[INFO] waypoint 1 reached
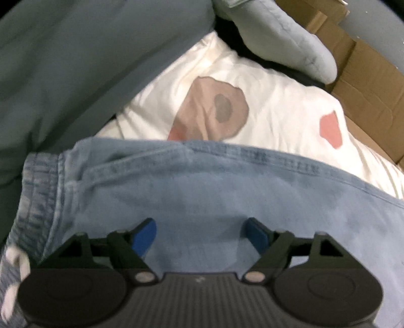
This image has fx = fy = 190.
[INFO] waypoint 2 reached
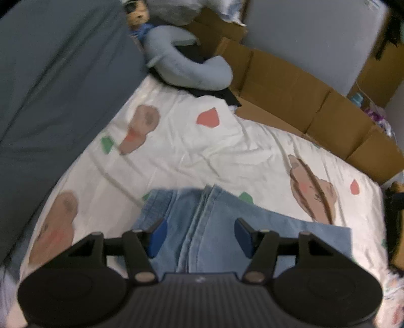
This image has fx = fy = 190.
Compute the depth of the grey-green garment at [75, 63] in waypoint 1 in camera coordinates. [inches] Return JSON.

{"value_in": 5.1}

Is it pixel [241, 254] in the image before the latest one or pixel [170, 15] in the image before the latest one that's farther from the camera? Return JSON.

{"value": "pixel [170, 15] in the image before the latest one"}

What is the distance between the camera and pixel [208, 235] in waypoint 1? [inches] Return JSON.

{"value_in": 5.5}

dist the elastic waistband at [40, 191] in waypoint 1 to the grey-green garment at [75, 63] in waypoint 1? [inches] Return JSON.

{"value_in": 4.9}

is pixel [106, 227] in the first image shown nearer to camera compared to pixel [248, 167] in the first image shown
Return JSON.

{"value": true}

